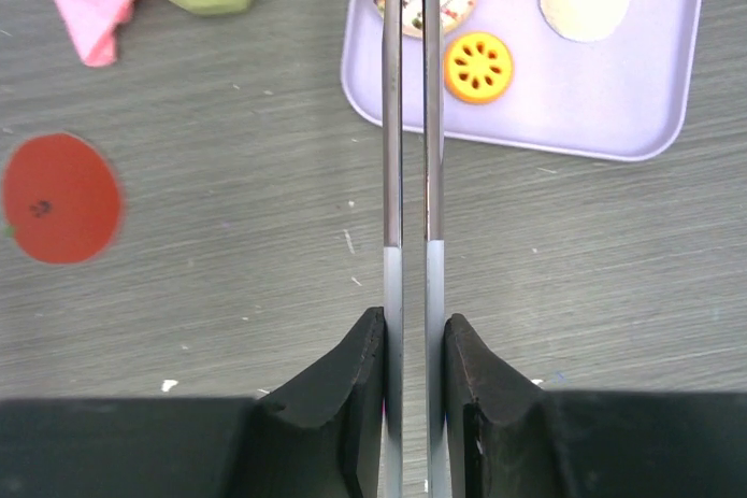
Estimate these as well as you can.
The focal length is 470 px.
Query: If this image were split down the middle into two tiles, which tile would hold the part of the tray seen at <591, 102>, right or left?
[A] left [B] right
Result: B
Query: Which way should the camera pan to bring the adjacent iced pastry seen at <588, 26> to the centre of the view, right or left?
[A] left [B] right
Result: B
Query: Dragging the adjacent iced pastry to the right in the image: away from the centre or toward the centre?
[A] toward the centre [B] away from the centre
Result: B
